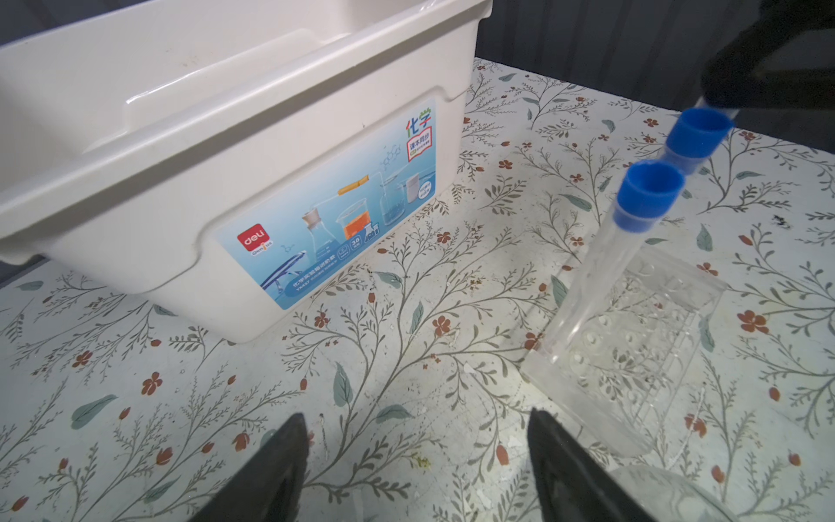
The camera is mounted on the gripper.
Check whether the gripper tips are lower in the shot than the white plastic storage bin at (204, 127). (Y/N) Y.
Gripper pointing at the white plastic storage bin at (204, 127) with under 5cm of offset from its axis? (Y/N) N.
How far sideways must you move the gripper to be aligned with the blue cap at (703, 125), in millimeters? Lining my fingers up with the blue cap at (703, 125) takes a sideways move of 104mm right.
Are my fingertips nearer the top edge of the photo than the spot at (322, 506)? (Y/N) Y.
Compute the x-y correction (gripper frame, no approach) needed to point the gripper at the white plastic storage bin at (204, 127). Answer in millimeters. The alignment correction needed for the white plastic storage bin at (204, 127) in the gripper's own frame is 90mm left and 79mm up.
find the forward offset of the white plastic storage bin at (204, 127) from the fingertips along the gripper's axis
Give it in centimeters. For the fingertips to be even with the white plastic storage bin at (204, 127), the arm must advance 7.6cm.
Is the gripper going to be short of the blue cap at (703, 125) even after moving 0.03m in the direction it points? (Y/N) Y.
